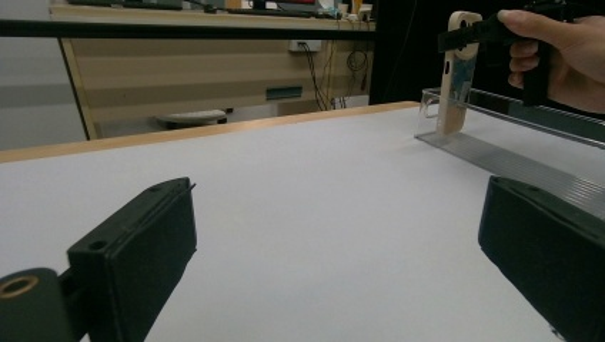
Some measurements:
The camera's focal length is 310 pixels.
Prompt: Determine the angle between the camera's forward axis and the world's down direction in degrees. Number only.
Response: 63

